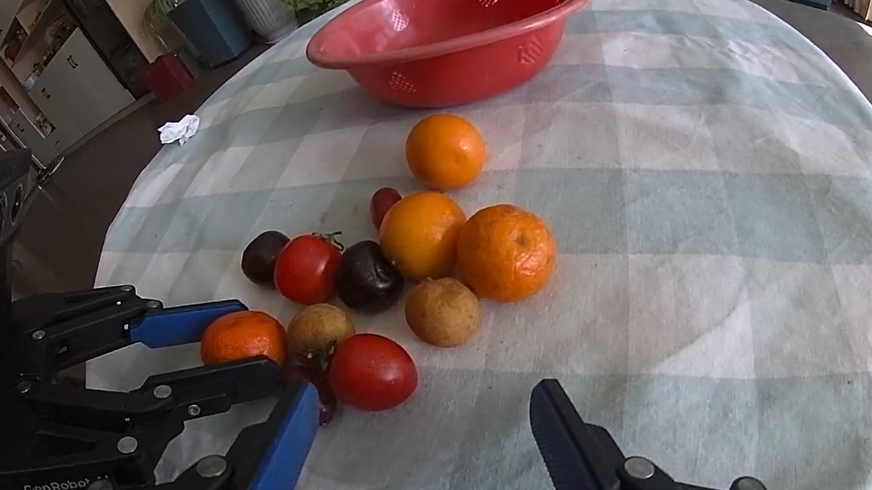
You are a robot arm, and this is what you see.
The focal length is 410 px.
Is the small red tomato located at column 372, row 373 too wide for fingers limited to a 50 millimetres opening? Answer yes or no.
No.

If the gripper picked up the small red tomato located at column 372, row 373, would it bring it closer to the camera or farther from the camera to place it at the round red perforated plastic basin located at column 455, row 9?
Farther.

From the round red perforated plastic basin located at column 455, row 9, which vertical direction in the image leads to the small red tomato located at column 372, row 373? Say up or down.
Down.

